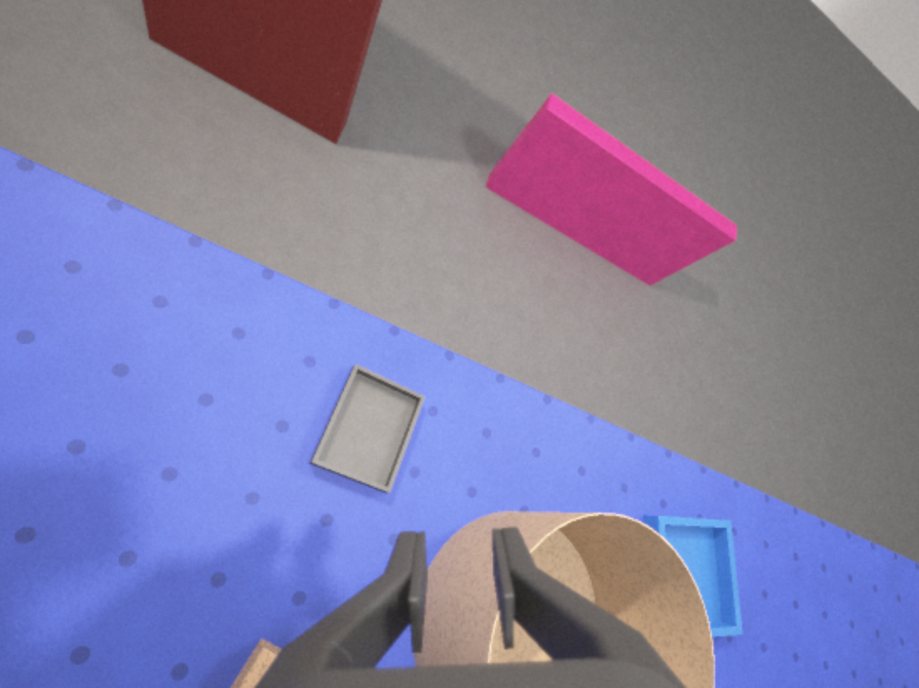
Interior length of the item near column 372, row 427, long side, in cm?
7.7
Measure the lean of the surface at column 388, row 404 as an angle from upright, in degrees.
90
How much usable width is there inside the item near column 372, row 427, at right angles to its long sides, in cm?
5.7
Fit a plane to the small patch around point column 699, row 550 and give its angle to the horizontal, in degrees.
0
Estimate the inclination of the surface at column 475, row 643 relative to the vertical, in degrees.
0
